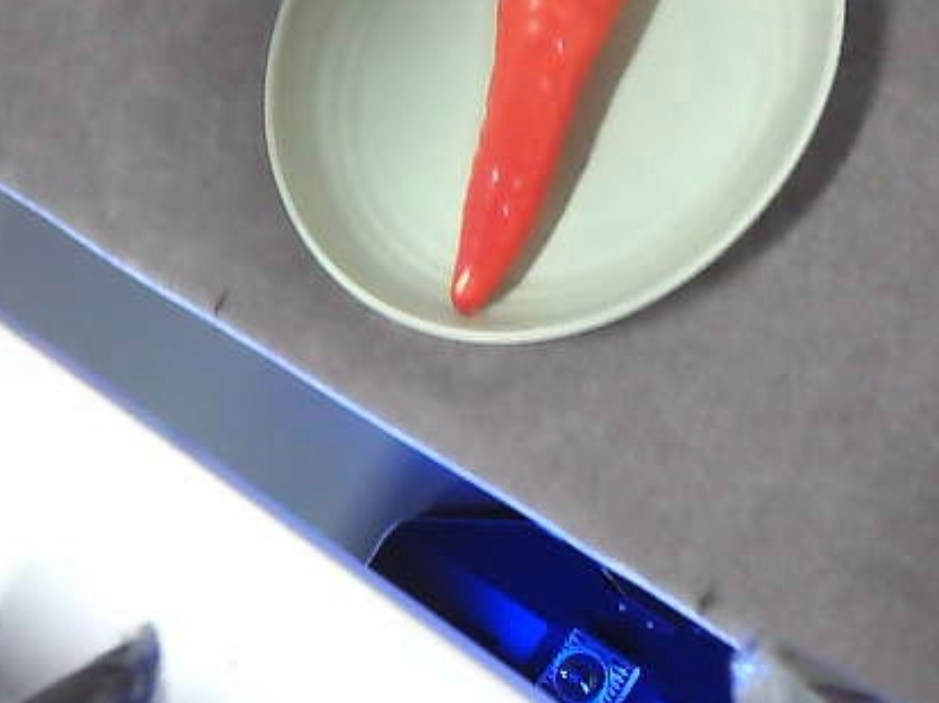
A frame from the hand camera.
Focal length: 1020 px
- Tell me how much farther the gripper must advance to line up with the green plate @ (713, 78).
- Estimated 24.5 centimetres.
- In camera terms, does the TCP go up or down to point at the green plate?
- That's a move up.
- Sideways distance, fingertips to the green plate?
- That's 8.5 centimetres to the right.
